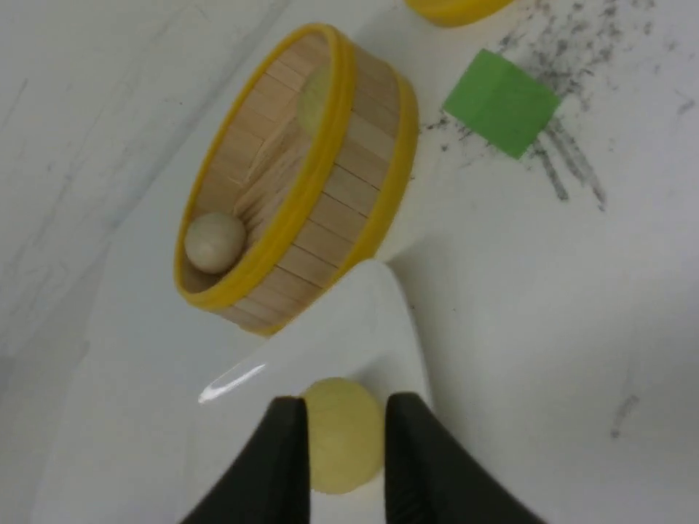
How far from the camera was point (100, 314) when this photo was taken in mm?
967

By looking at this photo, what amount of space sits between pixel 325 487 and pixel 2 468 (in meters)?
0.985

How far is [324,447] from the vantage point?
1.003 ft

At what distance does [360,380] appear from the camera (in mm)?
362

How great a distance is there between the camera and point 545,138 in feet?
1.074

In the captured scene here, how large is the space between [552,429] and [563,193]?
10.8 centimetres

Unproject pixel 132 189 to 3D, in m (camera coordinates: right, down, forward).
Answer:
(-0.350, -0.117, 1.055)

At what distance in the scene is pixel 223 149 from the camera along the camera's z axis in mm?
569

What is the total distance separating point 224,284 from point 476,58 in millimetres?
199

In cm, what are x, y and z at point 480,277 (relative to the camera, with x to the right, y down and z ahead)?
(6.4, 0.8, 32.7)

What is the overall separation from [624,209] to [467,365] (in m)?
0.096

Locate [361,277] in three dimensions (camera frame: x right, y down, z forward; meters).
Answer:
(0.007, 0.009, 0.368)

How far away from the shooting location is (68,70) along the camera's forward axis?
0.892 m

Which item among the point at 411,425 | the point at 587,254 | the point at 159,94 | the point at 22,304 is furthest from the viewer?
the point at 22,304

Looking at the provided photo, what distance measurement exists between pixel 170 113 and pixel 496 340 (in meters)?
0.763

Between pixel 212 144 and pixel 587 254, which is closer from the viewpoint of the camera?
pixel 587 254

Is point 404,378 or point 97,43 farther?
point 97,43

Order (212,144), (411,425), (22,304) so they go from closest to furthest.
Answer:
(411,425) < (212,144) < (22,304)

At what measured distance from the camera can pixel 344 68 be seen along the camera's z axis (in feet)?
1.318

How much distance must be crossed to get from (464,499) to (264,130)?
0.517 m

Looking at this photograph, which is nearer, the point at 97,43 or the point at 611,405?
the point at 611,405

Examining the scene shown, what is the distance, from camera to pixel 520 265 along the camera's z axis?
0.308m

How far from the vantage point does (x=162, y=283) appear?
773 millimetres
